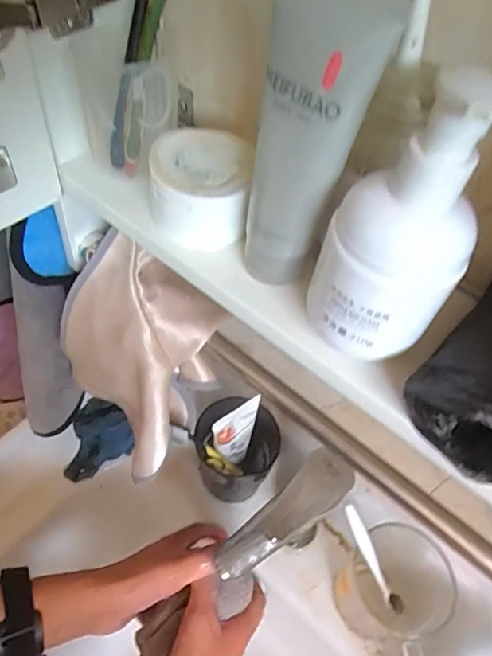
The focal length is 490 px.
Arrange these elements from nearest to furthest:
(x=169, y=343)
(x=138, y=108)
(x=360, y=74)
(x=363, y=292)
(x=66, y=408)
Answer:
(x=360, y=74), (x=363, y=292), (x=138, y=108), (x=169, y=343), (x=66, y=408)

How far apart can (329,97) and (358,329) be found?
102 millimetres

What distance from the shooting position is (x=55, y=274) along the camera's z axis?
1.344ft

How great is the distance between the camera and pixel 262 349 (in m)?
0.495

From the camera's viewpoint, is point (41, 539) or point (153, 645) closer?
point (153, 645)

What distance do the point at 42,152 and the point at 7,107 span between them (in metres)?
0.041

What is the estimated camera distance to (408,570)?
493mm

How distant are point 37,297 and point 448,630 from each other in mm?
501

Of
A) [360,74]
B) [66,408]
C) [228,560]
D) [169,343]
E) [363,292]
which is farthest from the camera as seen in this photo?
[66,408]

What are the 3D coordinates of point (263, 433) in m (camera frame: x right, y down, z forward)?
(0.017, 0.111, 0.525)

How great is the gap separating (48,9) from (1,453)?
439 millimetres

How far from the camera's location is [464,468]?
0.763ft

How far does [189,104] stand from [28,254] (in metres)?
0.170

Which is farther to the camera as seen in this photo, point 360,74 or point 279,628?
point 279,628

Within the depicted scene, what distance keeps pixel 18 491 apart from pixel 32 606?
17.7cm

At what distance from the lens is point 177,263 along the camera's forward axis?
0.294 meters

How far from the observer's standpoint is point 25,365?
46.9 centimetres

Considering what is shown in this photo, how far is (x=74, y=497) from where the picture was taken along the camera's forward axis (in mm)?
553

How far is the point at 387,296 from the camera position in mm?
211

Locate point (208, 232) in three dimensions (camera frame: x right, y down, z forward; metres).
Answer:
(-0.022, -0.056, 0.280)

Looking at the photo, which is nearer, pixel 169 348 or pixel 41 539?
pixel 169 348

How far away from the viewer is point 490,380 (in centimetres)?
21.2

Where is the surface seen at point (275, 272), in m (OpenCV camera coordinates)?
(0.016, -0.032, 0.275)
